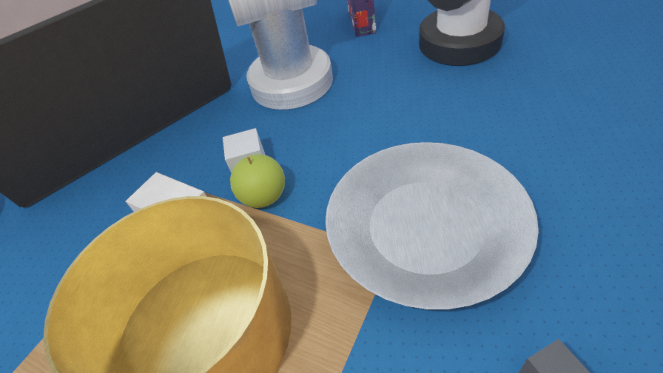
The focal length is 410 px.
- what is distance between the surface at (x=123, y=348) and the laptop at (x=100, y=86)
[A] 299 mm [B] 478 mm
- [A]
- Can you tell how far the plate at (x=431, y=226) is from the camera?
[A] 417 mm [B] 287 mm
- [A]
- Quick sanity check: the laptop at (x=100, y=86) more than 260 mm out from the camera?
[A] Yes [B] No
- [A]
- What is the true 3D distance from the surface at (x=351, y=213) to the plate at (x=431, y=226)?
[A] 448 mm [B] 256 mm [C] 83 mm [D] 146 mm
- [C]
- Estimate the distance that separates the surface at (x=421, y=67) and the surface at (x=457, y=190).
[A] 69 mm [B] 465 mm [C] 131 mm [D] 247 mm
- [D]
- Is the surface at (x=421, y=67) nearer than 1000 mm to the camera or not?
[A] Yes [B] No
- [A]
